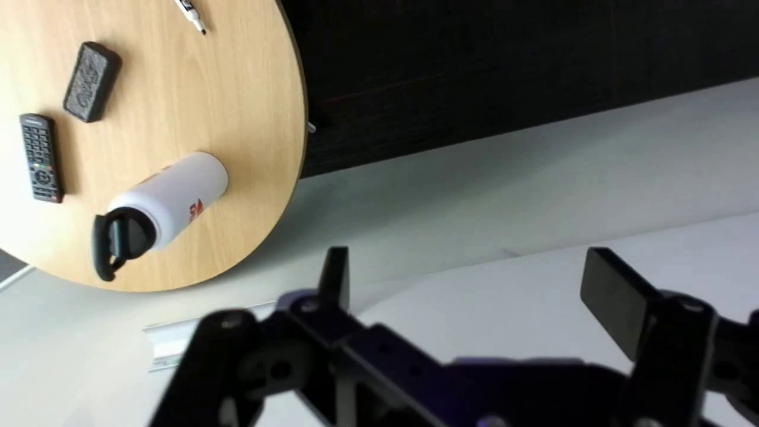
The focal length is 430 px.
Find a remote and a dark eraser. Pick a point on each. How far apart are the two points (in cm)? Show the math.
Remote: at (41, 156), depth ≈ 74.5 cm
Dark eraser: at (89, 83), depth ≈ 68.8 cm
Gap across the image ≈ 16.2 cm
Depth gap = 74.5 - 68.8 = 5.7 cm
Distance = √(gap across the image² + depth gap²) = √(16.2² + 5.7²) = 17.2 cm
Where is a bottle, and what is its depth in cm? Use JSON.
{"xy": [184, 187], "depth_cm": 64.7}
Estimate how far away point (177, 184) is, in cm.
64.0
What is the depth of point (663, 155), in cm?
95.3
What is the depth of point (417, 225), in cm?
93.3
